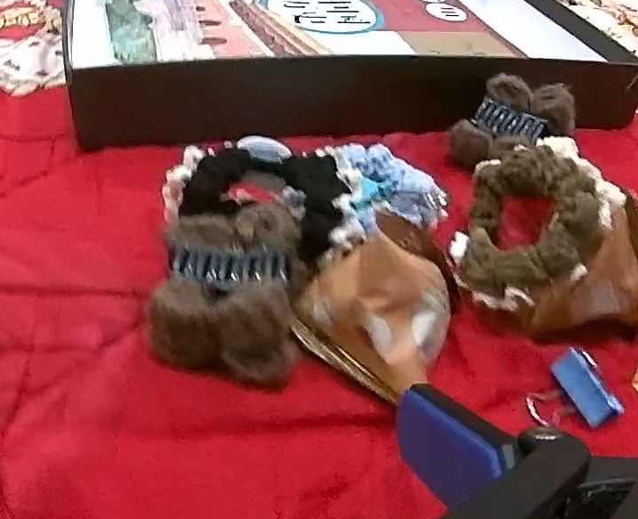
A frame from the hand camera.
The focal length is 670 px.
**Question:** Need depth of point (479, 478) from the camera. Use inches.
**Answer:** 4 inches

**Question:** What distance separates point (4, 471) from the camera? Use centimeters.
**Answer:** 16 centimeters

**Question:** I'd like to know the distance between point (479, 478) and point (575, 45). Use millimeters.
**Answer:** 375 millimeters

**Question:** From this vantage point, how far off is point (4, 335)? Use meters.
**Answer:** 0.19 meters

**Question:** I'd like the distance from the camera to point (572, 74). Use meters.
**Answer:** 0.33 meters

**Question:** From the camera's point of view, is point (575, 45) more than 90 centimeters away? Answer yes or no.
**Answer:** no

